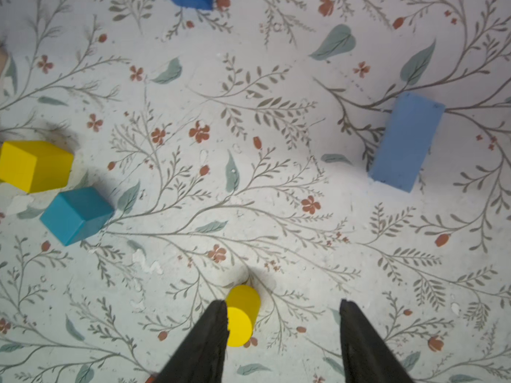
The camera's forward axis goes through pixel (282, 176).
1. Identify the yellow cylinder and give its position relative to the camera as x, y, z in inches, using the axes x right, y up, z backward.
(-1.2, -3.5, -7.5)
